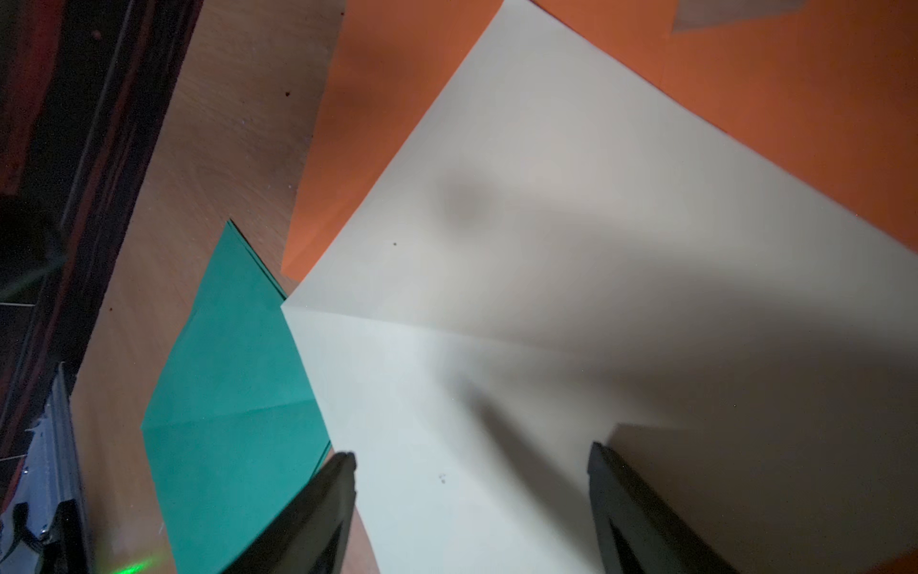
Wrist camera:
In standard image coordinates, is the x value of the orange paper @ <804, 82> less than half the image width?
No.
Moving sideways, through which edge could the green paper @ <234, 427> leave the frame only after the longer trip: left or right?
Right.
